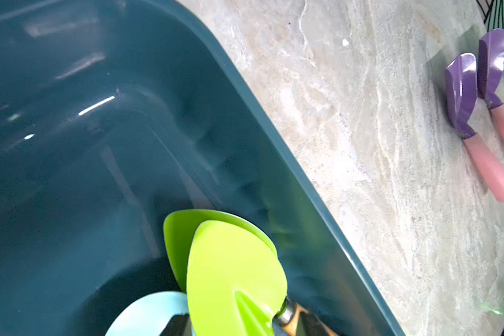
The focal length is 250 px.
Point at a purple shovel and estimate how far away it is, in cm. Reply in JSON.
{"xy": [462, 82], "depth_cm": 31.4}
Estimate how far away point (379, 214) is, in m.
0.259
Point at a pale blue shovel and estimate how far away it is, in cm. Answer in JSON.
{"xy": [133, 333], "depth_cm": 14.4}
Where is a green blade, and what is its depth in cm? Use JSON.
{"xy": [237, 287], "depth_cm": 15.6}
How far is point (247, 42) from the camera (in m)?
0.204
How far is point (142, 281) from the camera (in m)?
0.160
